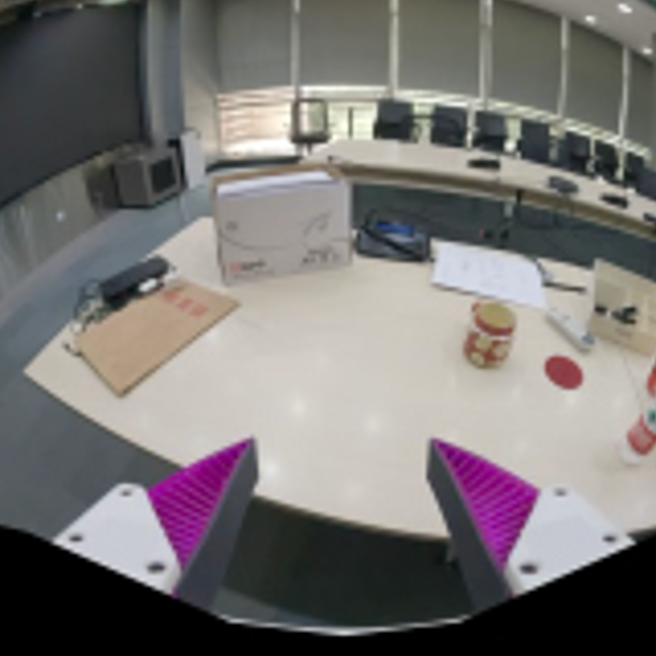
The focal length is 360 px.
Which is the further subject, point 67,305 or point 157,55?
point 157,55

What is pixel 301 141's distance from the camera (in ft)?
14.199

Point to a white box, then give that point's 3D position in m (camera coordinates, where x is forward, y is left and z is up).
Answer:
(284, 227), at (0.781, 0.099, 0.225)

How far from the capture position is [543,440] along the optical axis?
18.49 inches

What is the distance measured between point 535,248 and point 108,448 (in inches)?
105.64

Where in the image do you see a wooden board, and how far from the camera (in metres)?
[157, 334], 0.689 metres

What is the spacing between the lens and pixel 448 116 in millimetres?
3937

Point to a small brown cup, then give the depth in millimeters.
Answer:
[494,334], 557 millimeters

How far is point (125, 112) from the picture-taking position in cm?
307.0

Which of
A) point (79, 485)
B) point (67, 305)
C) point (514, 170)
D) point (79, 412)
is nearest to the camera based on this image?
point (79, 412)

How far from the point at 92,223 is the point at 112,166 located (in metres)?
0.715

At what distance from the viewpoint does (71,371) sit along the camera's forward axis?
0.600m

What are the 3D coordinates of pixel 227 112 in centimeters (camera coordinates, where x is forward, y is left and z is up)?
(457.8, 157.8, 323.6)

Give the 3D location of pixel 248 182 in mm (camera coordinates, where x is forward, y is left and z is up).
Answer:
(855, 210, 372)

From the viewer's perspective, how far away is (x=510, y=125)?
4145mm

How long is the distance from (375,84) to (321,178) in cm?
450.0

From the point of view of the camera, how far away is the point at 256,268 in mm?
823

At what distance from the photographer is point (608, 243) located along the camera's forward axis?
1931mm

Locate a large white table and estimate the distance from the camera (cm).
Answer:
(317, 366), 62.4 cm

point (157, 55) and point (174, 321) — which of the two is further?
point (157, 55)

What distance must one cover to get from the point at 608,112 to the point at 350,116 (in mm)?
4238
